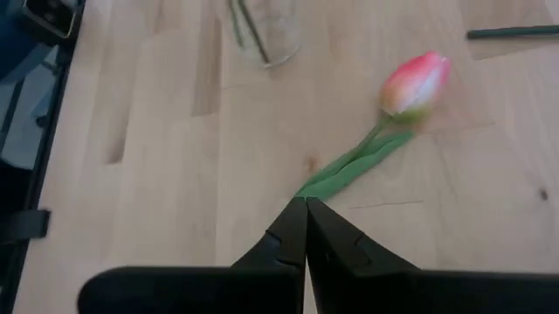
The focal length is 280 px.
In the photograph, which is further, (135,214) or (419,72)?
(135,214)

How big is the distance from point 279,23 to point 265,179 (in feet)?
0.441

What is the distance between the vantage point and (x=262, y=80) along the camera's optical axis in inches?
8.86

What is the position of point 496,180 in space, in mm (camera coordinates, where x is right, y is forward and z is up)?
(123, 158, -12)

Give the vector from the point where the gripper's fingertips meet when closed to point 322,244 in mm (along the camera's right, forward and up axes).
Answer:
(1, -32, -5)

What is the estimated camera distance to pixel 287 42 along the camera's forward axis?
0.751ft

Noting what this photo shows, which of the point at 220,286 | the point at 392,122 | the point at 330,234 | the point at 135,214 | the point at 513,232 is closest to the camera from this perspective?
the point at 220,286

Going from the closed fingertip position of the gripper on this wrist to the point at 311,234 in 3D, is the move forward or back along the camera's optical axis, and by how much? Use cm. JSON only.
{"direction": "back", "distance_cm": 2.4}

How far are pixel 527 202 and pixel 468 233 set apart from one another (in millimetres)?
35

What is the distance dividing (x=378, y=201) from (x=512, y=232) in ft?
0.228

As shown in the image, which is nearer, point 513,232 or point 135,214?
point 513,232

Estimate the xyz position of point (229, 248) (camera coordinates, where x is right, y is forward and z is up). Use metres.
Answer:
(-0.035, 0.192, -0.061)

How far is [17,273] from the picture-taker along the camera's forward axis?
0.242 metres

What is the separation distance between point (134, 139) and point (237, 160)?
0.105 meters

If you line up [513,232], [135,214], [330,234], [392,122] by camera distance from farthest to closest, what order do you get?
1. [135,214]
2. [392,122]
3. [513,232]
4. [330,234]

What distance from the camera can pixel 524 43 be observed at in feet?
0.577

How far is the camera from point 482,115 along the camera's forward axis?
17.0 centimetres

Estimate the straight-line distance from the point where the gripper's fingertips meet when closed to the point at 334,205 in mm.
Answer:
76

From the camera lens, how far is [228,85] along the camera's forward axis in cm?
23.4

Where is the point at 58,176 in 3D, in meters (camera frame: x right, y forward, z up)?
(-0.210, 0.264, -0.017)

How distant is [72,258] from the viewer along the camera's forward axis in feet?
0.758

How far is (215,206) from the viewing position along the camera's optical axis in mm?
204

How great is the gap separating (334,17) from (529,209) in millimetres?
183

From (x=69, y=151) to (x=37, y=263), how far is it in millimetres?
103

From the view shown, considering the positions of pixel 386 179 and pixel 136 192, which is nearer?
pixel 386 179

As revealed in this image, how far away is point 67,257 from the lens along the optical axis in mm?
233

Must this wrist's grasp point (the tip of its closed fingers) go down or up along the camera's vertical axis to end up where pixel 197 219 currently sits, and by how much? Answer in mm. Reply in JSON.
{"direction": "down", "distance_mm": 26}
